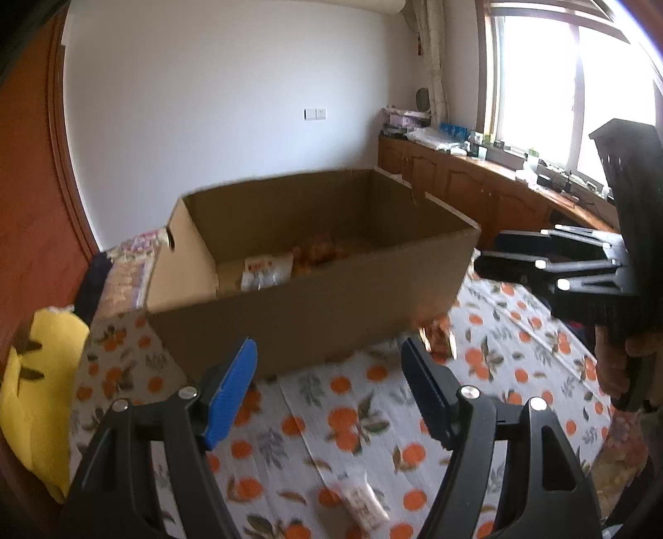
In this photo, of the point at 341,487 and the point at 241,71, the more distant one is the point at 241,71.
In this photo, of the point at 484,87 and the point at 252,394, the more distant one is the point at 484,87.
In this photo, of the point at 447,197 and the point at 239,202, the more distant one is the point at 447,197.
